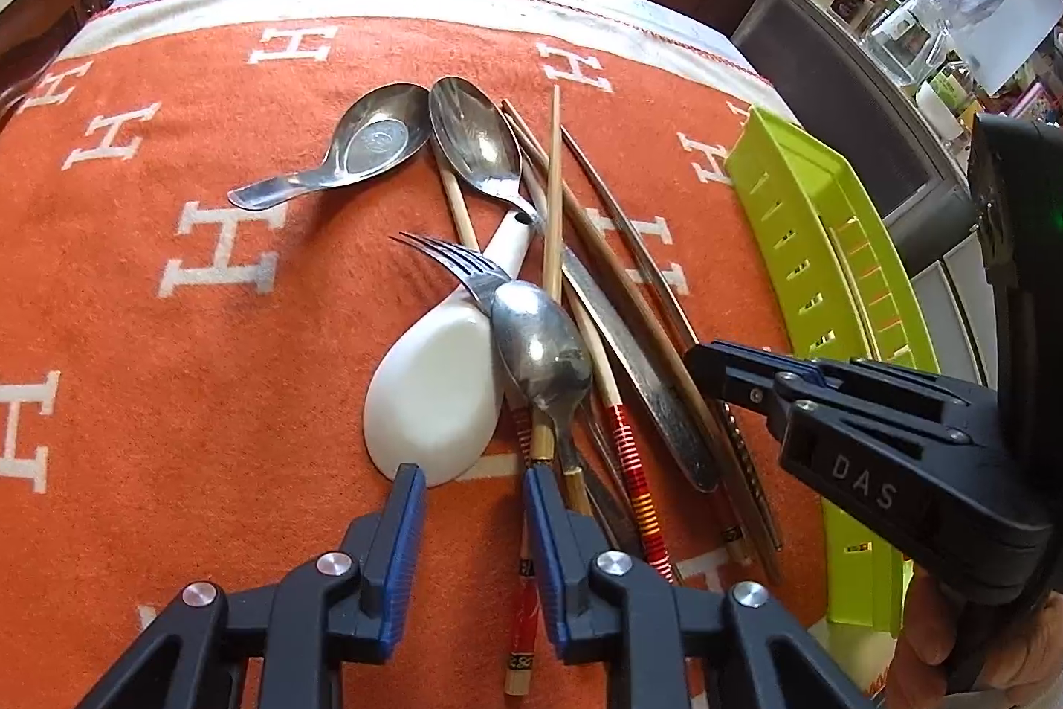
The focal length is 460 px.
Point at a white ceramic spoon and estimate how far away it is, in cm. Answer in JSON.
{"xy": [433, 403], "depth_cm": 13.1}
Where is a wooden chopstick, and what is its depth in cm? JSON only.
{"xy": [750, 517], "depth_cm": 14.2}
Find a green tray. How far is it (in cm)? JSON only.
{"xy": [841, 286], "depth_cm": 16.1}
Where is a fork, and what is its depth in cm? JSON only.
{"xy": [482, 275], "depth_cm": 14.6}
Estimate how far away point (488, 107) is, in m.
0.184
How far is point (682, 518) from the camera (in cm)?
14.9
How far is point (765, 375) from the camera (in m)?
0.134
